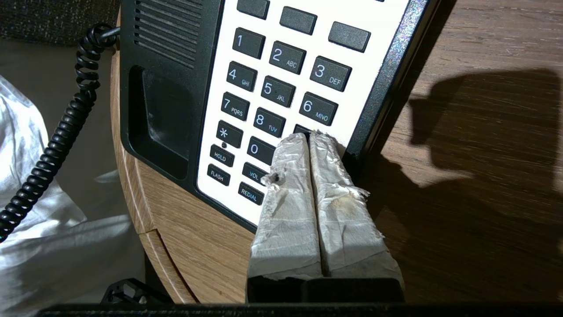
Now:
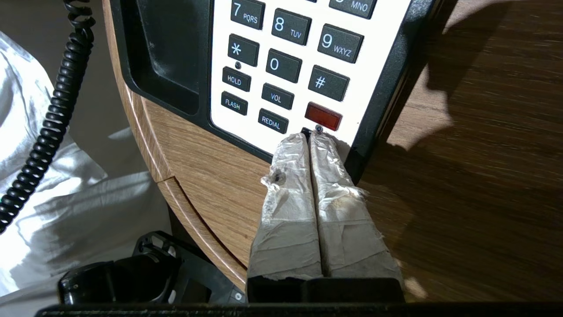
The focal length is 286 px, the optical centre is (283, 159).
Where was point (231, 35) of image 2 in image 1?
[220, 121]
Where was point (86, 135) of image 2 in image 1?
[71, 178]
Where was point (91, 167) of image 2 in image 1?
[71, 210]
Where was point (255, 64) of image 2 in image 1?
[238, 146]
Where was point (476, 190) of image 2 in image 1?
[425, 261]
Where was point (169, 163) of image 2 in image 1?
[153, 216]
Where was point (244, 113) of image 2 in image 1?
[227, 184]
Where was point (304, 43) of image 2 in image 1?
[278, 136]
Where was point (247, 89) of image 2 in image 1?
[230, 165]
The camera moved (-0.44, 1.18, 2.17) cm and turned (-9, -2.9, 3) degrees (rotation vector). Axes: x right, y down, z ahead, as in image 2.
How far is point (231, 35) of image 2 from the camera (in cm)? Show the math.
In image 1: (220, 121)
Lens distortion: small
With the camera's turn undone = (220, 121) rotated by (9, 2.9, -3) degrees = (230, 78)
Shift in y = 78 - 35 = 43 px
Pixels from centre = 78 - 159 = -81 px
Depth = (focal length * move down - pixels from centre * move ahead) / shift = (286 * 1.18 - (-81) * 2.17) / 43 = (337.48 - (-175.77)) / 43 = 513.25 / 43 = 11.9 cm
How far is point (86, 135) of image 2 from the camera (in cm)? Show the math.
In image 1: (71, 178)
Lens distortion: small
With the camera's turn undone = (71, 178) rotated by (9, 2.9, -3) degrees = (93, 143)
Shift in y = 143 - 135 = 8 px, too small to triangulate
Depth by eye ~ 49.4 cm
